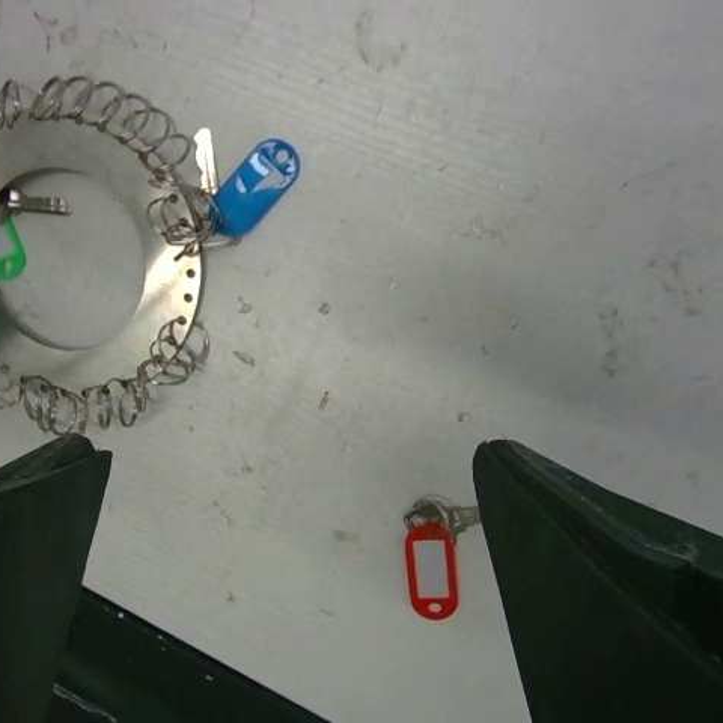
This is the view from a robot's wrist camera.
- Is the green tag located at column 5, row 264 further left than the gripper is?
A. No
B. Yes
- B.
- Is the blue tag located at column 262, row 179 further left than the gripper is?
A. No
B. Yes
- B.
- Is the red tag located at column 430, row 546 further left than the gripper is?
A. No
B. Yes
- A.
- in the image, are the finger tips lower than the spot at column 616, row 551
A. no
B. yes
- A.
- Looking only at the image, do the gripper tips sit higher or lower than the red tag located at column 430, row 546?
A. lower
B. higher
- B.
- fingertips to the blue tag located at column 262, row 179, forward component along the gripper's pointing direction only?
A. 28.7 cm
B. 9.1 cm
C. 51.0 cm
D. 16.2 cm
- D.
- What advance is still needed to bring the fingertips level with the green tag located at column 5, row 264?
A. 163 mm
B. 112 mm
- A.
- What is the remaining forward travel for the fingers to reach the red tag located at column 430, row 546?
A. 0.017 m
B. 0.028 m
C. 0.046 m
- C.
